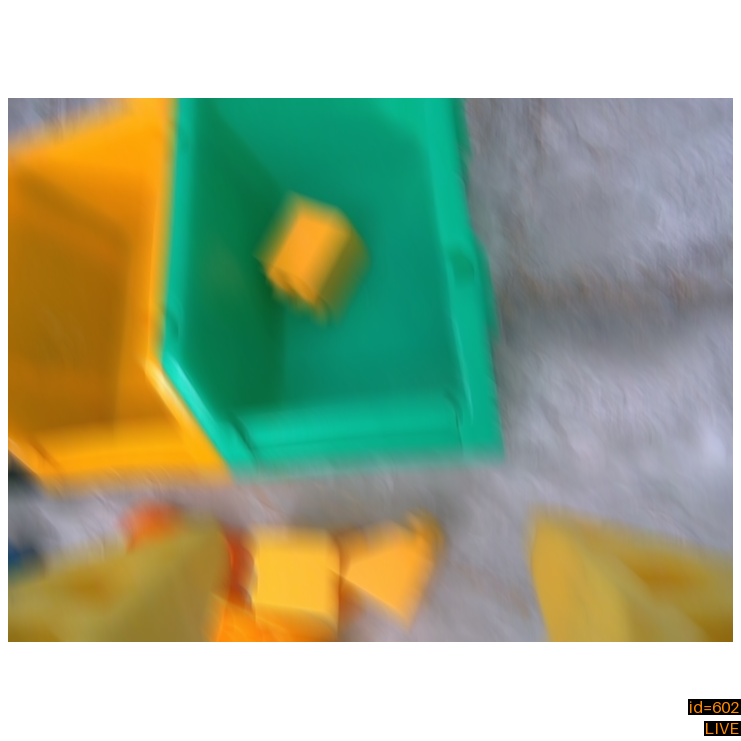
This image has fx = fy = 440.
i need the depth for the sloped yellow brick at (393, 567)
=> approx. 171 mm
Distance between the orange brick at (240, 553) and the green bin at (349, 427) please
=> approx. 99 mm
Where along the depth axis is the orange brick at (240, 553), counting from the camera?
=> approx. 220 mm
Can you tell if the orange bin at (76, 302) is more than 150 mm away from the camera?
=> yep
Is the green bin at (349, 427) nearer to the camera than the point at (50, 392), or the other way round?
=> the green bin at (349, 427)
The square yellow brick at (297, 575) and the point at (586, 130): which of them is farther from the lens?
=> the point at (586, 130)
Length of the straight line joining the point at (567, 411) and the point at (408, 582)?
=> approx. 98 mm
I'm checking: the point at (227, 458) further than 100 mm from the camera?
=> yep
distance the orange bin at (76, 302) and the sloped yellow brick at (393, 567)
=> approx. 236 mm
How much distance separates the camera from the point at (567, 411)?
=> approx. 191 mm
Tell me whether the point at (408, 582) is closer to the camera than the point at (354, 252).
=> yep
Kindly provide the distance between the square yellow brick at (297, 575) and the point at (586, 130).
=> approx. 247 mm
